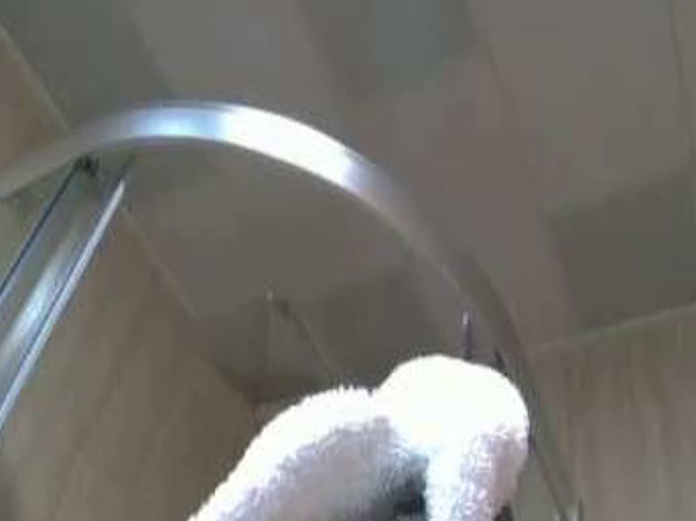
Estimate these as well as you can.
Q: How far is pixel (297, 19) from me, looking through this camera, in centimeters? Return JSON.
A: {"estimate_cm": 118.1}
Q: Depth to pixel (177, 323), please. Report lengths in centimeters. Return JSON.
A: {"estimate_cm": 161.7}
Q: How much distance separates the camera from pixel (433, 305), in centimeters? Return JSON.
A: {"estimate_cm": 147.0}
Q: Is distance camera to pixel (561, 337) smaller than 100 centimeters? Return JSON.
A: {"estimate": false}
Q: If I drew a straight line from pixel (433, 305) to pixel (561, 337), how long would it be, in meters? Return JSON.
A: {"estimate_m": 0.292}
